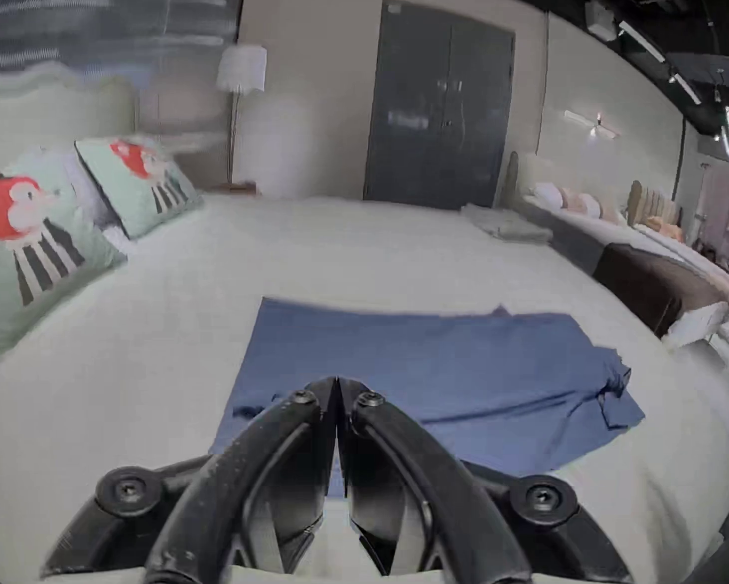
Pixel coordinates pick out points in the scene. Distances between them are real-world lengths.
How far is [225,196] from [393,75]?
6.904 ft

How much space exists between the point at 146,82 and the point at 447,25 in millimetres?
2670

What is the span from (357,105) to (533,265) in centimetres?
226.9

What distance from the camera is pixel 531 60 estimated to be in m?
1.987

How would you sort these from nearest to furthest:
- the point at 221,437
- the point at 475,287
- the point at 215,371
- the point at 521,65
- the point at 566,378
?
the point at 221,437 < the point at 215,371 < the point at 566,378 < the point at 475,287 < the point at 521,65

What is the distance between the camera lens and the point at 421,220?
1.071m

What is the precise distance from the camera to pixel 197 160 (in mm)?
1731

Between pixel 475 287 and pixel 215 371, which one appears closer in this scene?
pixel 215 371

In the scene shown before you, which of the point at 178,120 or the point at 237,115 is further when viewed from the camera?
the point at 237,115

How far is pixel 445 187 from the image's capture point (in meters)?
2.716

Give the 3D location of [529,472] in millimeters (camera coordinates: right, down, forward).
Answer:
(191, 210, 250)

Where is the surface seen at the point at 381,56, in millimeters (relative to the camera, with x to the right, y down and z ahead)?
(201, -2170, 2008)

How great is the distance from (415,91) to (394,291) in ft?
8.293

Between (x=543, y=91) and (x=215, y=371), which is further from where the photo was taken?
(x=543, y=91)

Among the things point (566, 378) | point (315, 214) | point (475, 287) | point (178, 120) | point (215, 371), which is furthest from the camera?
point (178, 120)

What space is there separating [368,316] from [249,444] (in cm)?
42.0

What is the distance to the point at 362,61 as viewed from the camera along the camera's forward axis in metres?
2.027

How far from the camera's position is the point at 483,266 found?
0.742 meters

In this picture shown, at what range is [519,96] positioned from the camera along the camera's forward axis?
2.215m

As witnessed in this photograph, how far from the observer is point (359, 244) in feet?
2.535

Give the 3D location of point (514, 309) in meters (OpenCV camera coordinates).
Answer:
(0.325, 0.044, 0.561)

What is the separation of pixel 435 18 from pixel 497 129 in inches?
51.56

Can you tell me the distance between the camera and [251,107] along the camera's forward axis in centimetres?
215.3
